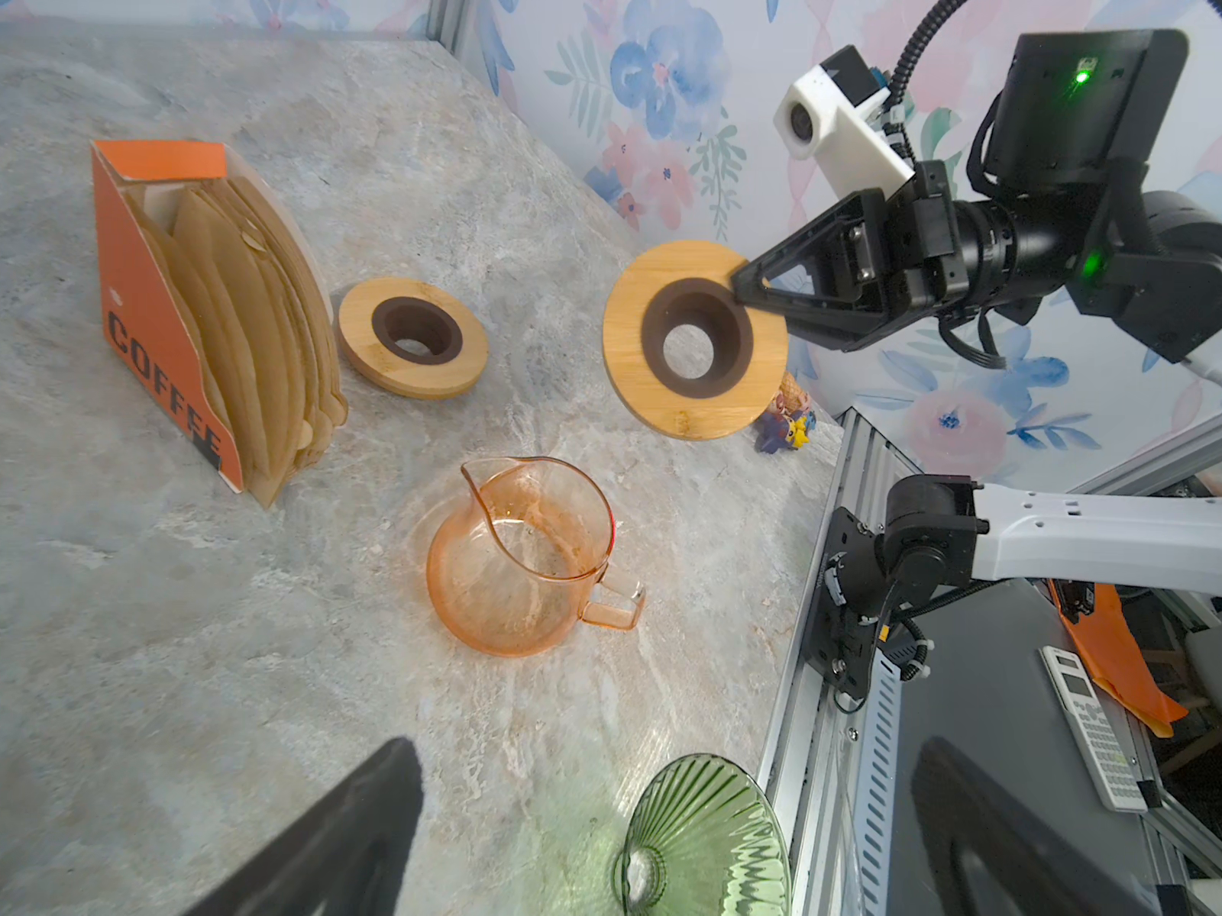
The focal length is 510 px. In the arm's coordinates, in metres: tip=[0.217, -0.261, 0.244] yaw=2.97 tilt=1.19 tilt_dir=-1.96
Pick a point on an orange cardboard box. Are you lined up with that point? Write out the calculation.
Orange cardboard box: at (147, 335)
Spot straight below the gripper: (432, 857)
Gap right in the picture ≈ -0.201 m
Gap up in the picture ≈ 0.197 m
Picture right, in the arm's axes = (cos(yaw), sin(yaw)) = (cos(2.97), sin(2.97)) = (-0.985, 0.171)
Picture up, in the arm's axes = (-sin(yaw), cos(yaw)) = (-0.171, -0.985)
Move = gap right × picture right + gap up × picture up = -0.201 × (-0.985, 0.171) + 0.197 × (-0.171, -0.985) = (0.164, -0.228) m
New position = tip + move = (0.217, -0.261) + (0.164, -0.228) = (0.381, -0.489) m
Length of the move = √(0.164² + (-0.228)²) = 0.281 m
Lined up (within 0.02 m)? 0.281 ≥ 0.02, so no
